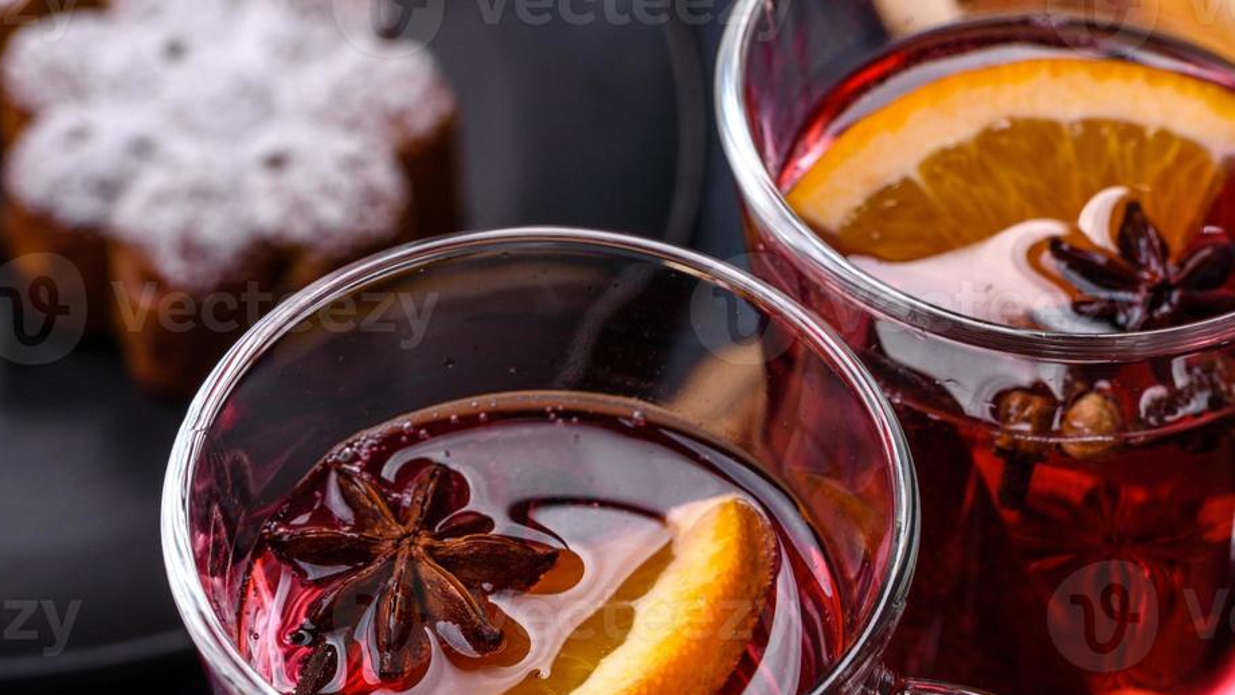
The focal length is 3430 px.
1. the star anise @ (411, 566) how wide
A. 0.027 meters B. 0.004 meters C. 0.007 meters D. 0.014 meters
A
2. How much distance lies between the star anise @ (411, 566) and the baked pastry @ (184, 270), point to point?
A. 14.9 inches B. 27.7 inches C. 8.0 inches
C
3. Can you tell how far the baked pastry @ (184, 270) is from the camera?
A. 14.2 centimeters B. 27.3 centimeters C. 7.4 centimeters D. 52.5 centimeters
D
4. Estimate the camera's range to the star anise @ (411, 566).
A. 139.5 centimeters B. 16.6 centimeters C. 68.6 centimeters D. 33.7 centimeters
D
